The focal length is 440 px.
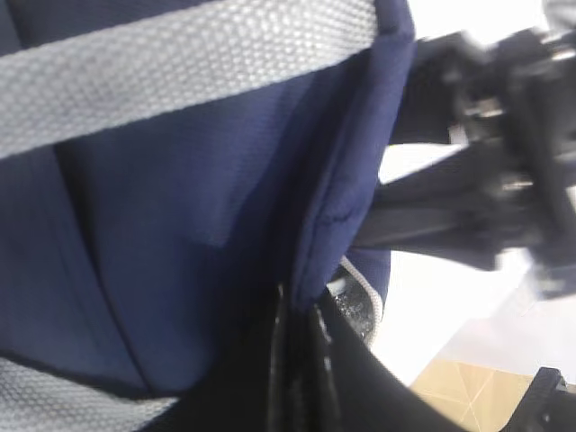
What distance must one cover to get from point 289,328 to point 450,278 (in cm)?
40.1

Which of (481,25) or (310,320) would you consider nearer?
(310,320)

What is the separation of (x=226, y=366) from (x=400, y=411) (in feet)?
0.10

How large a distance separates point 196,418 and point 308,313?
0.136 feet

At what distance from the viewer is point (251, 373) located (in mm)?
76

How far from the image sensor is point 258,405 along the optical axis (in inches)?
2.61

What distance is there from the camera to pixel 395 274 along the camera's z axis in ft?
1.33

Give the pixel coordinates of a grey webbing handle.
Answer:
(180, 63)

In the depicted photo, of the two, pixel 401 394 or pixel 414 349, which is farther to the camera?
pixel 414 349

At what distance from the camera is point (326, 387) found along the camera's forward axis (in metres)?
0.07

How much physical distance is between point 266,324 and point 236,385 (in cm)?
2.2

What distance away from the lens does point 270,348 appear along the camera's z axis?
85 mm

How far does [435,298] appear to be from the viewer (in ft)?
1.44

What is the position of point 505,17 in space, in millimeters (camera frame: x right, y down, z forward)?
(284, -241, 587)

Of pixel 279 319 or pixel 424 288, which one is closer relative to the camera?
pixel 279 319

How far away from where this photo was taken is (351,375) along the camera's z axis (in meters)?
0.08

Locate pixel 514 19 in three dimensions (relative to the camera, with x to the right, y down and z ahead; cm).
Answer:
(30.4, -24.5, 60.2)

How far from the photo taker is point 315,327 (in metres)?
0.09
